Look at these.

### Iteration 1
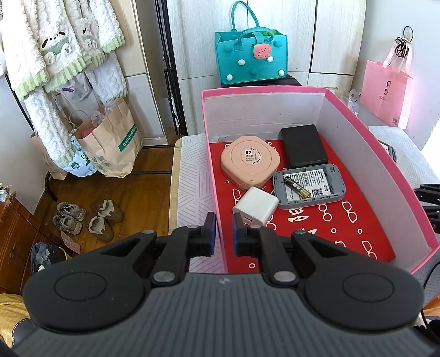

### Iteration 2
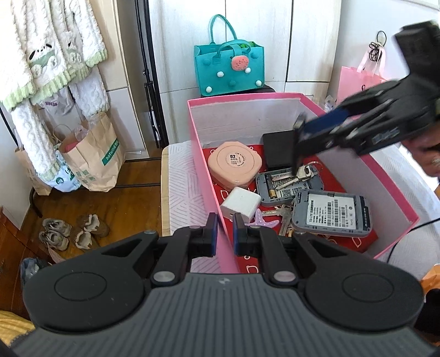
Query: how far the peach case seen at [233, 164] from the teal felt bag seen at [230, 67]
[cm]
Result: Roughly 63.5 cm.
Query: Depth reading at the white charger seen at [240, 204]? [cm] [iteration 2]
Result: Maybe 26.3 cm.
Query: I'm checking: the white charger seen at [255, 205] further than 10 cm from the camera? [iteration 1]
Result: Yep
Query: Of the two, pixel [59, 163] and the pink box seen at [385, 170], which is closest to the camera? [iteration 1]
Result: The closer one is the pink box seen at [385, 170].
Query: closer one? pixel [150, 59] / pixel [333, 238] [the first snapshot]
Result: Pixel [333, 238] is the nearer one.
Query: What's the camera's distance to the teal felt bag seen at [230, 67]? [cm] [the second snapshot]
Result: About 78.2 cm.
